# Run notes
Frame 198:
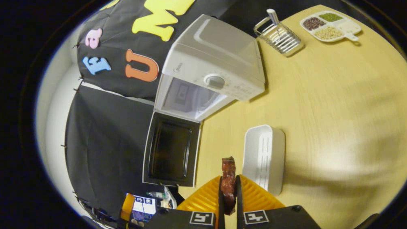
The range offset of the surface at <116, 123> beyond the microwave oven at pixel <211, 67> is 78.7cm.
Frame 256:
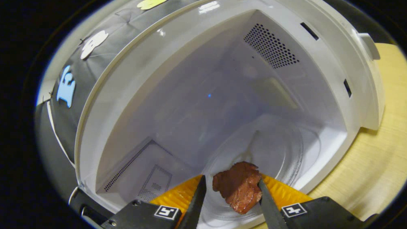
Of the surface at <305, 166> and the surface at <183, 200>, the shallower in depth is the surface at <183, 200>.
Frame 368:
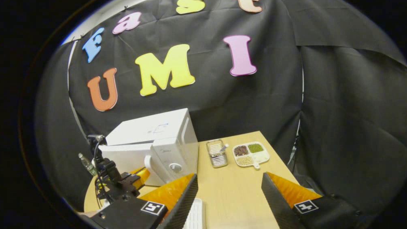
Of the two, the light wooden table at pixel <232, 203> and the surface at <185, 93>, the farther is the surface at <185, 93>.
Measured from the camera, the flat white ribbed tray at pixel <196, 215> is 29.2cm away.
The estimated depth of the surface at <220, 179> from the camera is 44.7cm.
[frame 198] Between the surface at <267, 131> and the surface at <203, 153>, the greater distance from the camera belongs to the surface at <203, 153>.
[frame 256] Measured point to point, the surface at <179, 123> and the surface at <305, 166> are 30.5cm apart.
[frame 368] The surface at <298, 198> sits 5.7cm from the camera.
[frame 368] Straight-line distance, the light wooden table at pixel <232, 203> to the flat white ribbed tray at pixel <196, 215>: 13.1cm.
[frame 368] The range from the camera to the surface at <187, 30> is 64.0cm.
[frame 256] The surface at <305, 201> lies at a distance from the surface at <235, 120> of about 31.0cm.
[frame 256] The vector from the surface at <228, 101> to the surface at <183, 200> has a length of 29.5cm.
